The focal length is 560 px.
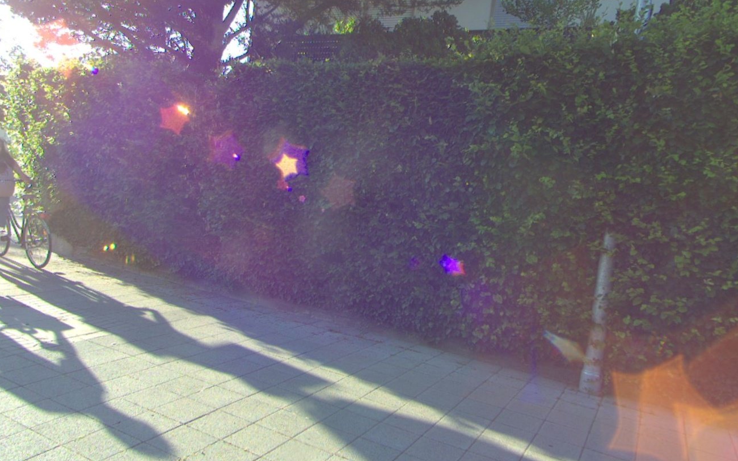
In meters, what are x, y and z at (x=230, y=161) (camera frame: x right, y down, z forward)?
(-1.71, -0.81, 6.78)

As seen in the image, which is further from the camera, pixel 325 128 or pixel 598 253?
pixel 325 128

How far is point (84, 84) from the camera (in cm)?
782

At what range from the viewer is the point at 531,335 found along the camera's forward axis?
5.32 metres

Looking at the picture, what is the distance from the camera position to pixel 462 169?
5540 millimetres

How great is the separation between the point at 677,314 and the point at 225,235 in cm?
489

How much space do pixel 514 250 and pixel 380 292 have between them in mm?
1491

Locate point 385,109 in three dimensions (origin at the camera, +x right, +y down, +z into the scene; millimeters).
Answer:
(164, -1215, 5859)

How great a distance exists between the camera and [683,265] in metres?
4.59

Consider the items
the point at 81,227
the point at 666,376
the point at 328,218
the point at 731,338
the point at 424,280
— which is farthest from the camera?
the point at 81,227

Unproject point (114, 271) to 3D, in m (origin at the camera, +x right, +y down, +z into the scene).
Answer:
(-3.70, 0.58, 7.96)

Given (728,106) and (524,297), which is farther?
(524,297)

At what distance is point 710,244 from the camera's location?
4523 mm

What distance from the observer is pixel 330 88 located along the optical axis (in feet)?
20.3

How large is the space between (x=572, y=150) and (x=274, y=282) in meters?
3.64

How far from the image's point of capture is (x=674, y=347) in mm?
4694

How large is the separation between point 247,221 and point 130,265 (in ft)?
7.75

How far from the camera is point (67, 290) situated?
642cm

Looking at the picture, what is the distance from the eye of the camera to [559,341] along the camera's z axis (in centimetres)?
519

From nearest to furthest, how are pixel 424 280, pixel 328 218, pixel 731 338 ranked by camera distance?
pixel 731 338
pixel 424 280
pixel 328 218

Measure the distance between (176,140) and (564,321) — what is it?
5.15m

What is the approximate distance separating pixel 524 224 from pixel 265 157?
120 inches

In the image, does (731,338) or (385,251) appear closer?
(731,338)
